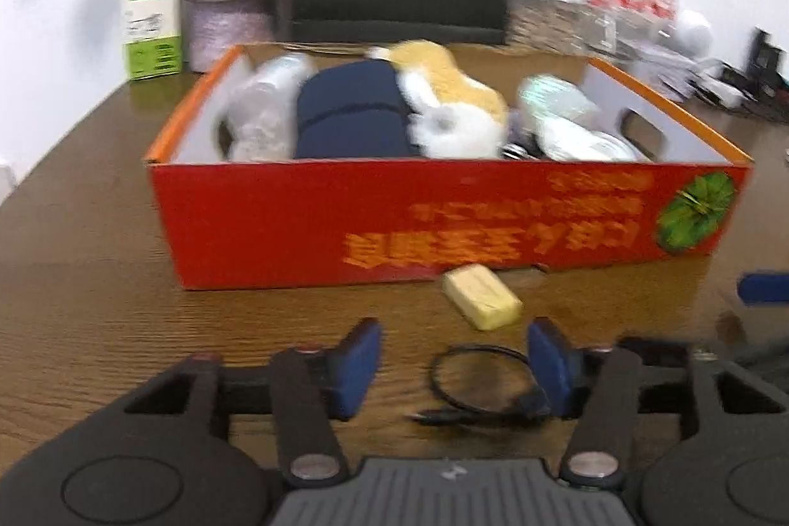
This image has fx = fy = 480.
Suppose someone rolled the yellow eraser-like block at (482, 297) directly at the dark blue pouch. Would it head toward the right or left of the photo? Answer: left
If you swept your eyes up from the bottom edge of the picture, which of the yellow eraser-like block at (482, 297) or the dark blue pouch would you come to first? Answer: the yellow eraser-like block
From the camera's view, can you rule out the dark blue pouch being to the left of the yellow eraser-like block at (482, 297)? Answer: no
